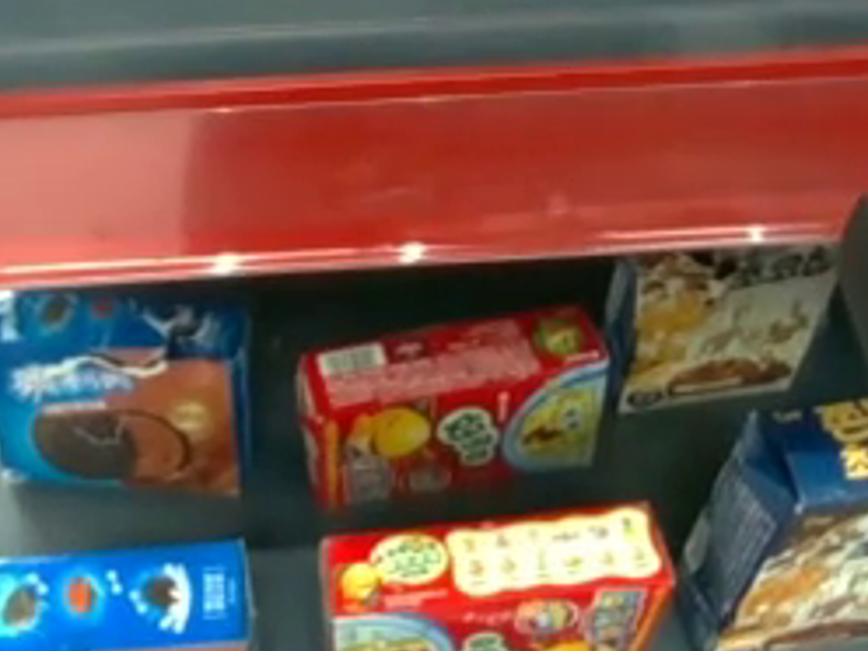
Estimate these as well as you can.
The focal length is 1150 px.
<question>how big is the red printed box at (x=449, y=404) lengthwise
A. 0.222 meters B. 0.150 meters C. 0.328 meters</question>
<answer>B.</answer>
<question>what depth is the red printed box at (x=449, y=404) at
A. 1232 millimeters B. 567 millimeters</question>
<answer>B.</answer>
